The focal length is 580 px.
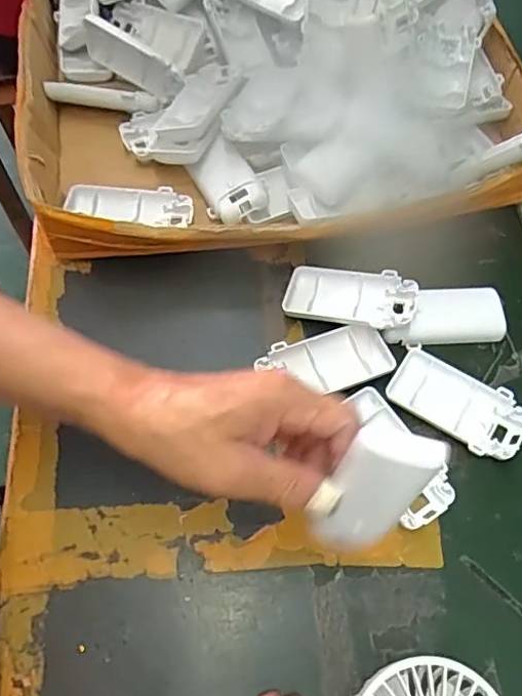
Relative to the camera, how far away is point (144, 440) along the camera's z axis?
277 mm

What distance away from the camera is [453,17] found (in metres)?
0.532

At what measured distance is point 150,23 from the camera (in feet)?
1.795

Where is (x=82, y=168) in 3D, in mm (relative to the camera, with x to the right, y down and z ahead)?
(-146, -149, 510)

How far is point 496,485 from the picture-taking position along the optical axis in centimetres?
37.7

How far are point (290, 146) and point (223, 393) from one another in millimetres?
271

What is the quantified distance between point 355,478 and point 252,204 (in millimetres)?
254

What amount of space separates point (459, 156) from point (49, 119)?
34.0 cm

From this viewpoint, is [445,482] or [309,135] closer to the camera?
[445,482]

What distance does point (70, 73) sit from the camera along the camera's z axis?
1.804 feet

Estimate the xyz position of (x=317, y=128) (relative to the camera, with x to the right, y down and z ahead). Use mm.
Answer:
(48, -175, 474)

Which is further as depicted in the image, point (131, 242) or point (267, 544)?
point (131, 242)

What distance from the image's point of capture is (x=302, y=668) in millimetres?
326

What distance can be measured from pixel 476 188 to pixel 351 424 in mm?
244

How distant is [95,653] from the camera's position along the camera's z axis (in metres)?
0.332

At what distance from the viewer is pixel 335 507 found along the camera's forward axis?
0.956ft

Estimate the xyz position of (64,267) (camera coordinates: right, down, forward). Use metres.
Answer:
(-0.148, -0.060, 0.463)

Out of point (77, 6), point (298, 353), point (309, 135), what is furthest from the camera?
point (77, 6)

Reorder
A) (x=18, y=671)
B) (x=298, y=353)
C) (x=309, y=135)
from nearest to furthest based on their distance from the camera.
(x=18, y=671) → (x=298, y=353) → (x=309, y=135)

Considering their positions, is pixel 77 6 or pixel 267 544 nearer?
pixel 267 544

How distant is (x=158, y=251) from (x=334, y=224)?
13.4 cm

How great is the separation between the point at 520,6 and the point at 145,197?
545mm

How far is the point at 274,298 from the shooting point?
0.446 meters
